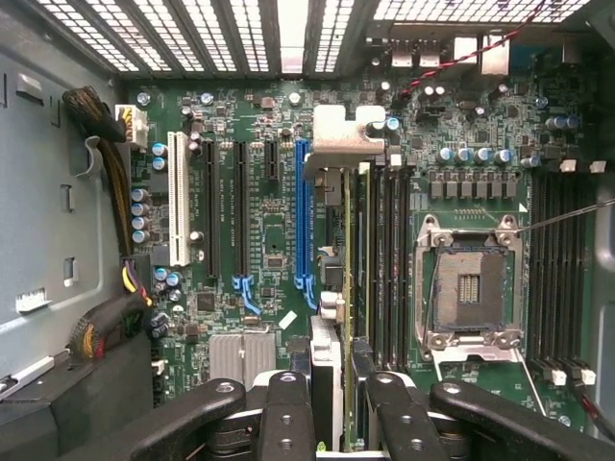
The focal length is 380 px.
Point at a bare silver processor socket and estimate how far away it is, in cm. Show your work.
Location: (472, 288)
Endpoints: (468, 229), (468, 356)
Span in pixels = 356 - 229 = 127 px
True span ≈ 8.7 cm
Distance from the camera = focal length · true span / span in pixels = 380 · 8.7 / 127 = 26.0 cm
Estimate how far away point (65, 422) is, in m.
0.152
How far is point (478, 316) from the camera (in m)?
0.263
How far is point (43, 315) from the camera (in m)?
0.176
